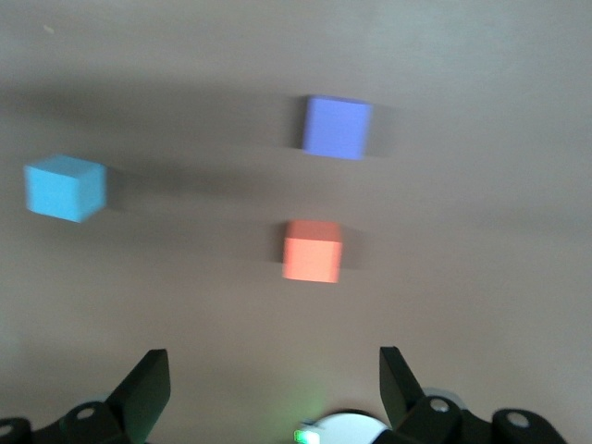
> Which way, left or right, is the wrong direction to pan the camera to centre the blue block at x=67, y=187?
right
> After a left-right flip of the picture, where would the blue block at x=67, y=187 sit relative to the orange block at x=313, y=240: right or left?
right
